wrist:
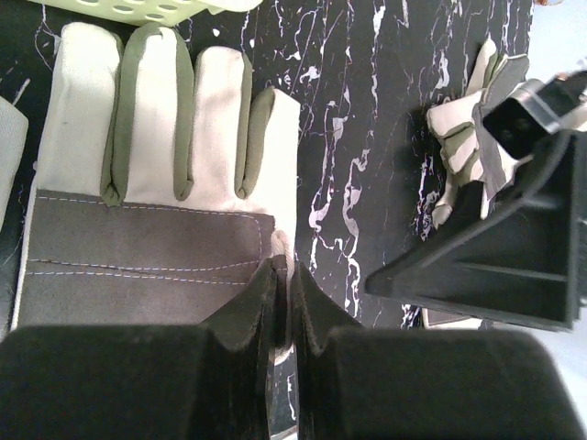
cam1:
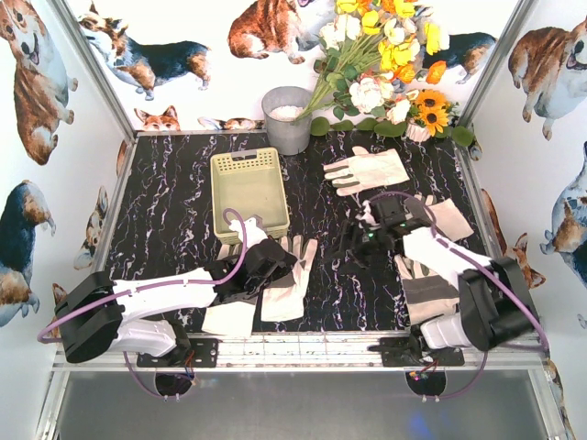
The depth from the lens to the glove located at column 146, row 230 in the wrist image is 18.8 cm.
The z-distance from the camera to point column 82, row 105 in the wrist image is 16.3 cm.
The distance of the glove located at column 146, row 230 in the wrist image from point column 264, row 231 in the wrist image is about 6.3 cm.
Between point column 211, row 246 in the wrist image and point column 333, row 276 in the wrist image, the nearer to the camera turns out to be point column 211, row 246 in the wrist image.
